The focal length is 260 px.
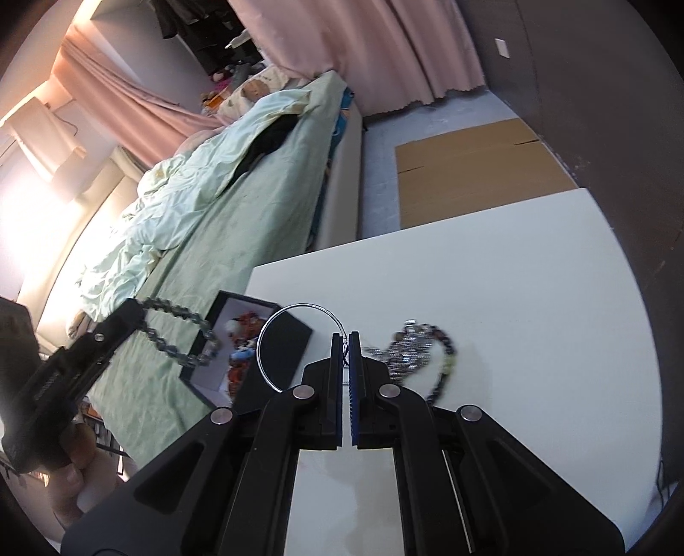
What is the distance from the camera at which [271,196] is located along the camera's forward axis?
0.52 metres

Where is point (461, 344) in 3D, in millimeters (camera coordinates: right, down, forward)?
(94, 56, 188)

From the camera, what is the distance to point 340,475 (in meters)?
0.17

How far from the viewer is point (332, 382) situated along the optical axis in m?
0.09

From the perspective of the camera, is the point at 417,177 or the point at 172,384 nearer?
the point at 172,384

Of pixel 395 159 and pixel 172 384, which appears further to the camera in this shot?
pixel 395 159

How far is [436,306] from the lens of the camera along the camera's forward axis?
0.714 ft

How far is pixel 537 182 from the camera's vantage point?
0.71 metres

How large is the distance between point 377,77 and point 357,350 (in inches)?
62.47

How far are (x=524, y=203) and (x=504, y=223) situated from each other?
0.04 meters

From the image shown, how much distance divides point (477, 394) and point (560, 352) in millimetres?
73

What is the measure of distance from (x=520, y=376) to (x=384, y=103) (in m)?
1.63

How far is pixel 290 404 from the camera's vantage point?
72 mm

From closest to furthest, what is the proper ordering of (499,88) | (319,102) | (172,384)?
(172,384) < (319,102) < (499,88)

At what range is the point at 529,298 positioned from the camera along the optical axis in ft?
0.57

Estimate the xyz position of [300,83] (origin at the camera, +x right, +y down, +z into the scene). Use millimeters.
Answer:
(-239, -1083, 1196)

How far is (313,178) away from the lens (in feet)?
2.13
